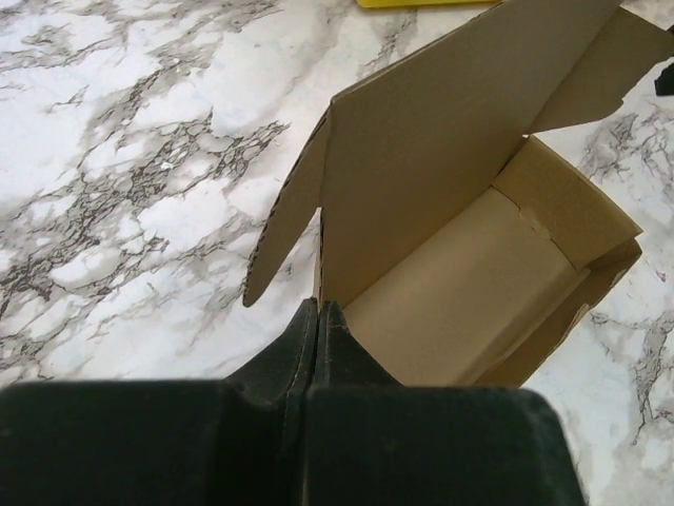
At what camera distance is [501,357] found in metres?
0.259

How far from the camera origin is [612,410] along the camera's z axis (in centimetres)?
26.3

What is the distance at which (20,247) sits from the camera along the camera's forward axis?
0.250 metres

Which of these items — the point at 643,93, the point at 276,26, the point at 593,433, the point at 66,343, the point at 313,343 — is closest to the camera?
the point at 313,343

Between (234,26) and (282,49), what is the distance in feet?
0.147

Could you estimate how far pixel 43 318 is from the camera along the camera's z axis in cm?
23.7

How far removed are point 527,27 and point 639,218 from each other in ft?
0.814

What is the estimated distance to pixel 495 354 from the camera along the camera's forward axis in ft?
0.853

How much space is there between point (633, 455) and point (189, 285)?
29.7cm

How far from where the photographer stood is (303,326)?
115mm

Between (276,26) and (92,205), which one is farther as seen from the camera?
(276,26)

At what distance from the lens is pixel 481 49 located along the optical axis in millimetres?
137

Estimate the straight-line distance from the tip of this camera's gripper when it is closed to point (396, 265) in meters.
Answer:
0.131

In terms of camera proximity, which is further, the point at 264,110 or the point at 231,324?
the point at 264,110

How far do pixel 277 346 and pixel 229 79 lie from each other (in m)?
0.277

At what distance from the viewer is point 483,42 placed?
0.440ft

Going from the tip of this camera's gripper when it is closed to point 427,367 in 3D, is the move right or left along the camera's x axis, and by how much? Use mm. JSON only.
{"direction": "right", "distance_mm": 60}

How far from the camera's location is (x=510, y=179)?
0.287 meters

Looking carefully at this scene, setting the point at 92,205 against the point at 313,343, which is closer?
the point at 313,343

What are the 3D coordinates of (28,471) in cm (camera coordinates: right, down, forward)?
(-2.3, 1.6, 3.0)

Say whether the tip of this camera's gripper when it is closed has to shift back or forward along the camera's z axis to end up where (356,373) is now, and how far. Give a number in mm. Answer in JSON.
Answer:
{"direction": "back", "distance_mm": 67}

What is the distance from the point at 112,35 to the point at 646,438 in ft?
1.553

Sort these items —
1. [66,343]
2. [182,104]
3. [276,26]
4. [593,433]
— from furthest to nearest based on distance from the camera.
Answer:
1. [276,26]
2. [182,104]
3. [593,433]
4. [66,343]

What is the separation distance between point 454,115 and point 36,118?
0.939 ft

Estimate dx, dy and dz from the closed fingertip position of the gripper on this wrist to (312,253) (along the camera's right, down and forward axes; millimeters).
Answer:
(-12, -22, 125)

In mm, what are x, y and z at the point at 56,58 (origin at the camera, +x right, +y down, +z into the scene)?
(-210, -148, 302)

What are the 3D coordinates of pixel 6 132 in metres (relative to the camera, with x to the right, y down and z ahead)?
(-0.225, -0.085, 0.276)
